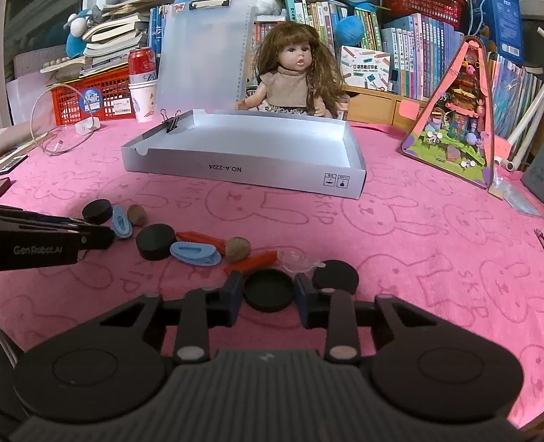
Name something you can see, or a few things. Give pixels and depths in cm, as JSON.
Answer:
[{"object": "shallow white cardboard tray", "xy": [236, 169], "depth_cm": 28.4}, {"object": "black round lid", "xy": [269, 289], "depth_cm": 17.3}, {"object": "long-haired doll", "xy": [296, 80], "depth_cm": 47.1}]

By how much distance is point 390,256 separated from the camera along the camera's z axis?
20.9 cm

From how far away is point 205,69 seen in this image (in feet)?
1.642

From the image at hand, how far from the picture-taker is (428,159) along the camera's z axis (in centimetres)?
39.7

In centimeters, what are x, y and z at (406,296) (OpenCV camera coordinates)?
(10.1, 5.7, 17.3)

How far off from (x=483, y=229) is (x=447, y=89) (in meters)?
0.247

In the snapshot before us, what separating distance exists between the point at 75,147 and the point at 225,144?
33.2 cm

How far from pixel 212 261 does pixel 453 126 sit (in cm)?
43.9

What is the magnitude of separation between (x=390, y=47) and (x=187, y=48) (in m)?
0.485

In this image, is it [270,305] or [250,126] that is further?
[250,126]

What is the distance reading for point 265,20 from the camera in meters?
0.472

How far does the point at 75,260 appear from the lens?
4.87 inches

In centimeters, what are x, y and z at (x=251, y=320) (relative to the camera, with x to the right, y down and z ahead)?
(-1.2, 6.3, 15.6)

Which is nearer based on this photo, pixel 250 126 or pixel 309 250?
pixel 309 250

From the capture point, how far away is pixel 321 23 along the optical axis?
1.647ft

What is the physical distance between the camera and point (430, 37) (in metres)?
0.439

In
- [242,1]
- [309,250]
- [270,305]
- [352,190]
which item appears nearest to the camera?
[270,305]

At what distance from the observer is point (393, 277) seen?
189 millimetres
